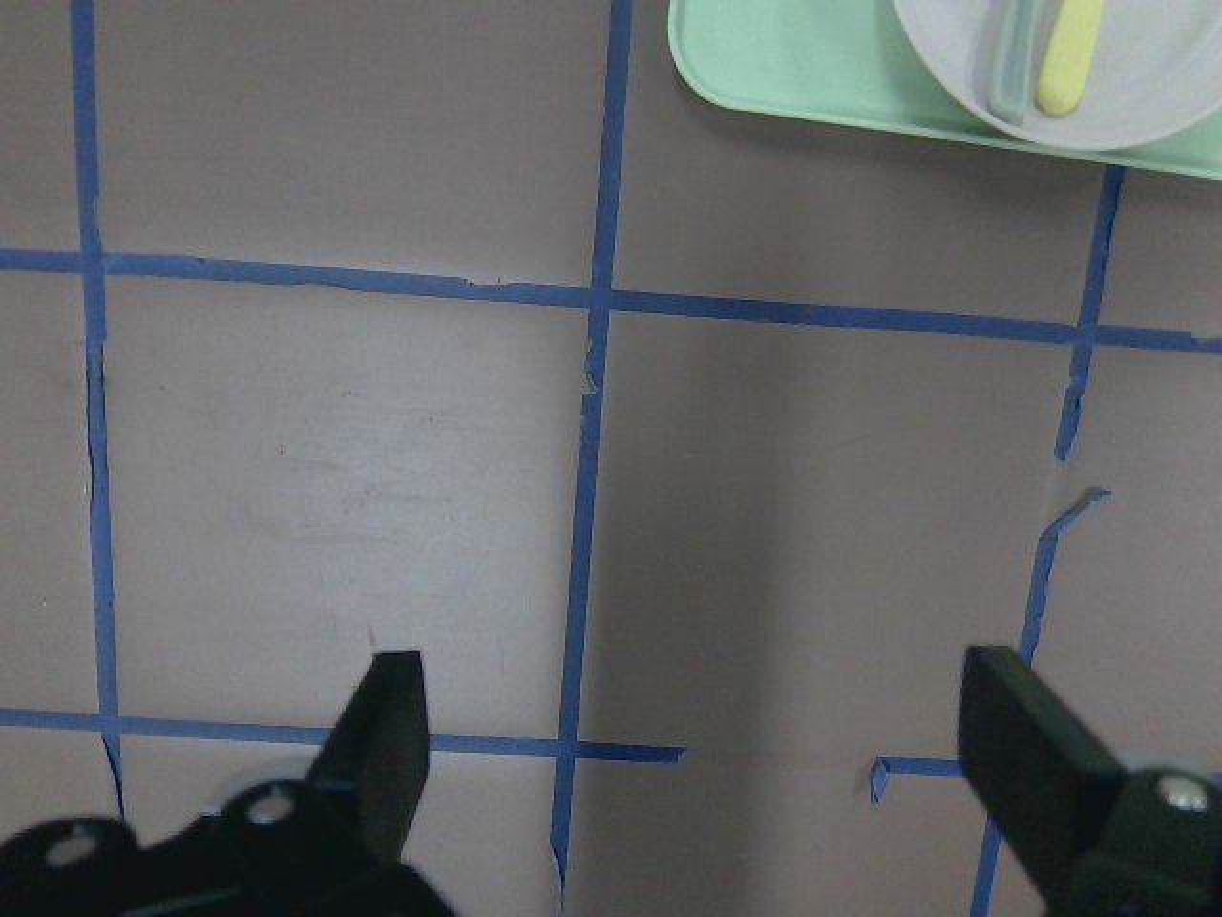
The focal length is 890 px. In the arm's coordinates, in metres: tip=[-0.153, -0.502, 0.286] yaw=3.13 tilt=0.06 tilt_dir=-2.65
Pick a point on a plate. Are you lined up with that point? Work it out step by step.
Plate: at (1156, 75)
Spot straight below the gripper: (634, 431)
Error right in the image ≈ 0.241 m
Error up in the image ≈ 0.163 m
Image right, in the arm's axes = (cos(yaw), sin(yaw)) = (cos(3.13), sin(3.13)) = (-1.000, 0.012)
Image up, in the arm's axes = (-sin(yaw), cos(yaw)) = (-0.012, -1.000)
Move = error right * image right + error up * image up = 0.241 * (-1.000, 0.012) + 0.163 * (-0.012, -1.000) = (-0.243, -0.160) m
Target = tip + move = (-0.153, -0.502) + (-0.243, -0.160) = (-0.396, -0.662) m
Length of the move = sqrt((-0.243)^2 + (-0.160)^2) = 0.291 m
Lined up (within 0.02 m)? 0.291 >= 0.02, so no
